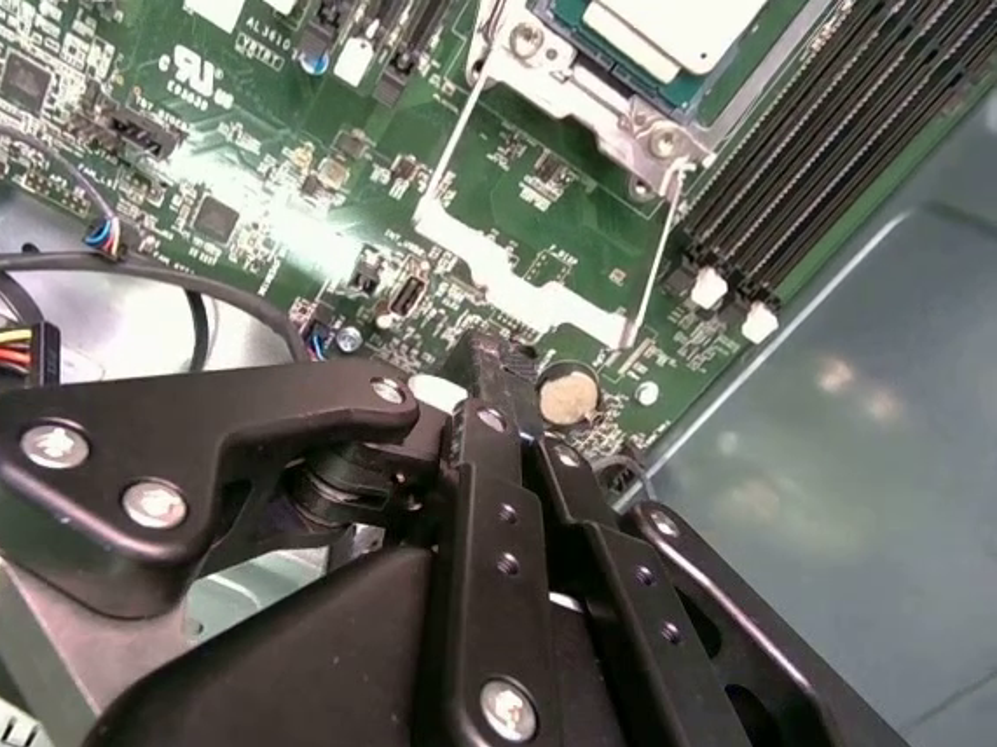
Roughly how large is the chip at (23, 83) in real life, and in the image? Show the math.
Real size ~ 1.2 cm
Endpoints: (14, 103), (34, 63)
Apparent size = sqrt((34 - 14)**2 + (103 - 63)**2) = 45 px
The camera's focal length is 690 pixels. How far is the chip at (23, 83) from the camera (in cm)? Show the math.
Distance = focal length * real size / apparent size = 690 * 1.2 / 45 = 18.4 cm
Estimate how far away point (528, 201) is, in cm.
20.0
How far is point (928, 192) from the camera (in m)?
0.19
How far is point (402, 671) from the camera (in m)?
0.07
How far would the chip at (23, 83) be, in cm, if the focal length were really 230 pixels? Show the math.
Distance = focal length * real size / apparent size = 230 * 1.2 / 45 = 6.1 cm
